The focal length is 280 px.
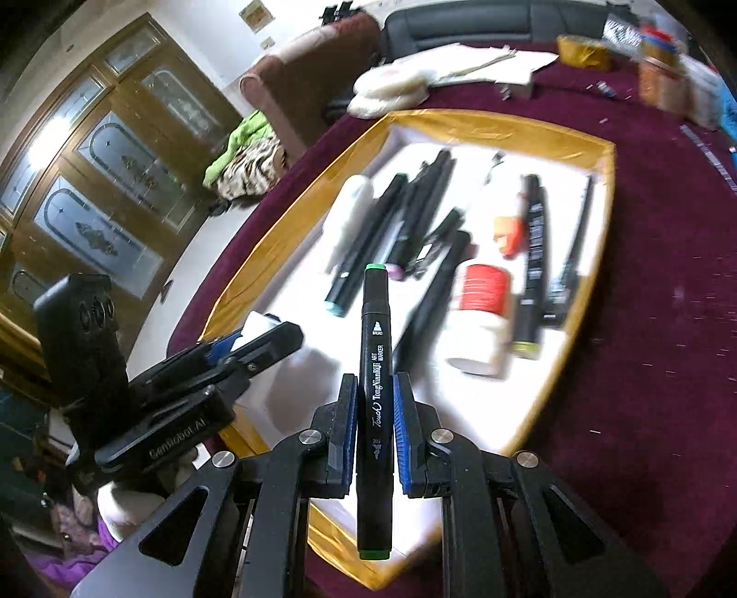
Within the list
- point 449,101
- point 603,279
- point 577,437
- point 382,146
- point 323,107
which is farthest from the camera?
point 323,107

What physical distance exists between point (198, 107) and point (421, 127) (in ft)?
10.397

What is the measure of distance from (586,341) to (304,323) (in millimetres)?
193

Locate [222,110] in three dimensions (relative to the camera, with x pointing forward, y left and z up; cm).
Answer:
(215.7, 159.9, 217.1)

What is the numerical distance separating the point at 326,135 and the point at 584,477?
0.478 metres

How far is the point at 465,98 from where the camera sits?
11.08 inches

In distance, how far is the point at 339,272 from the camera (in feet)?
0.679

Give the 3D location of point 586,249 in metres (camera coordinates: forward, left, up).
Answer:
(0.138, -0.137, 0.040)

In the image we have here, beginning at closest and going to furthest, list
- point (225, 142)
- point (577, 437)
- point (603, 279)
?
point (577, 437), point (603, 279), point (225, 142)

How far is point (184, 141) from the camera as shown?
202.3cm

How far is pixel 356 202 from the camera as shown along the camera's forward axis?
218mm

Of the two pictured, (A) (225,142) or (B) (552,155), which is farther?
(A) (225,142)

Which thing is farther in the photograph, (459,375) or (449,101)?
(449,101)

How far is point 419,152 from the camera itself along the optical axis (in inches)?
9.91

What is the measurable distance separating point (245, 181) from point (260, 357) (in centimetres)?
195.6

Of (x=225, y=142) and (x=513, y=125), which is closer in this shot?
(x=513, y=125)

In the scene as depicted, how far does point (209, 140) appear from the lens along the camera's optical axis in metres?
2.231

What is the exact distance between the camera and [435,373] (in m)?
0.154

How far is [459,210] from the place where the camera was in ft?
0.626

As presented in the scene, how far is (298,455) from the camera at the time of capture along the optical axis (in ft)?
0.227

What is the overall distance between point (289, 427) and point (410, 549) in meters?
0.112

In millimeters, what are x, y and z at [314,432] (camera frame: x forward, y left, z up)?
(80, 17, -37)

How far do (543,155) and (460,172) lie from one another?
7.8 centimetres
